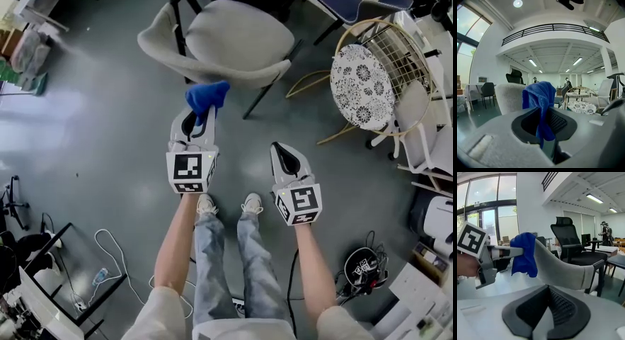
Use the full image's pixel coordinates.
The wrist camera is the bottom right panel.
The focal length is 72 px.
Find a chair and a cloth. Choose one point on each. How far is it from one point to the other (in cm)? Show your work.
Chair: pixel (561, 266), depth ≈ 28.5 cm
Cloth: pixel (524, 255), depth ≈ 23.9 cm
Gap across the image ≈ 14.3 cm
Depth gap = 28.5 - 23.9 = 4.6 cm
Straight-line distance = √(gap across the image² + depth gap²) = √(14.3² + 4.6²) = 15.0 cm
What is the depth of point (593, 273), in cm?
29.0
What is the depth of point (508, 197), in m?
2.643
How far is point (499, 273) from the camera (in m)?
1.677
